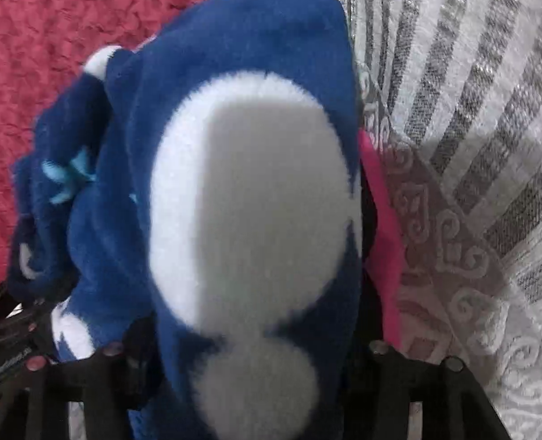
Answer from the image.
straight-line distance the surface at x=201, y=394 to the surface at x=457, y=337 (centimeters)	10
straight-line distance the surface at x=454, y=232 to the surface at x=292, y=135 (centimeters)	9
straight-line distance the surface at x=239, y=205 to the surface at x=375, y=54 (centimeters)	12
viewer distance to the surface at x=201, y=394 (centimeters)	6
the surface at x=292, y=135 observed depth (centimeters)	7
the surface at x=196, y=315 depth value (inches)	3
